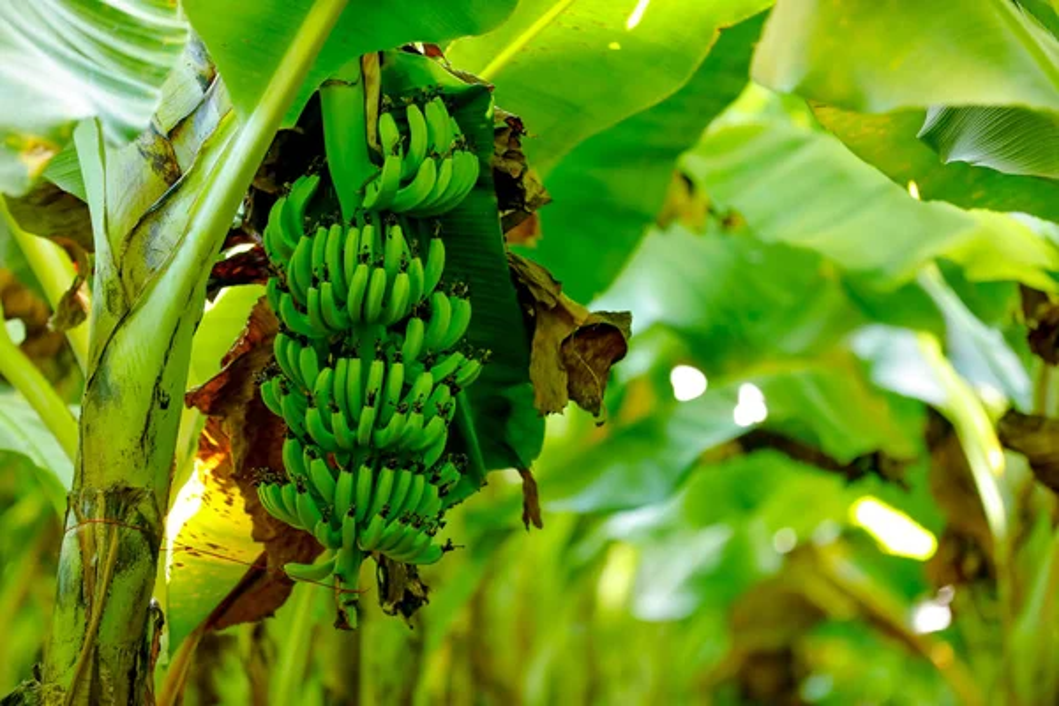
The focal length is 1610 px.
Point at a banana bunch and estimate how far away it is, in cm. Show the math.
Pixel: (371, 355)
Edges: (346, 602), (410, 101)
Apparent size = √((410 − 346)² + (602 − 101)²) = 505 px
Real size ≈ 82.4 cm
Depth = focal length × real size ÷ apparent size = 1610 × 82.4 ÷ 505 = 262.7 cm
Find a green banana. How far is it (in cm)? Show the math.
Pixel: (413, 140)
Edges: (410, 177), (417, 106)
Apparent size = √((417 − 410)² + (177 − 106)²) = 71 px
Real size ≈ 11.9 cm
Depth = focal length × real size ÷ apparent size = 1610 × 11.9 ÷ 71 = 269.8 cm
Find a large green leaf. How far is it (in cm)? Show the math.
Pixel: (482, 279)
Edges: (436, 64), (521, 466)
Apparent size = √((521 − 436)² + (466 − 64)²) = 411 px
Real size ≈ 74.1 cm
Depth = focal length × real size ÷ apparent size = 1610 × 74.1 ÷ 411 = 290.3 cm
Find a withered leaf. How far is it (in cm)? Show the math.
Pixel: (242, 461)
Edges: (253, 309), (263, 616)
Apparent size = √((263 − 253)² + (616 − 309)²) = 307 px
Real size ≈ 56.8 cm
Depth = focal length × real size ÷ apparent size = 1610 × 56.8 ÷ 307 = 297.9 cm
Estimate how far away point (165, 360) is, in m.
2.629
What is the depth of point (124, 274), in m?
2.679
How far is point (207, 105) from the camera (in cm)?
290.3
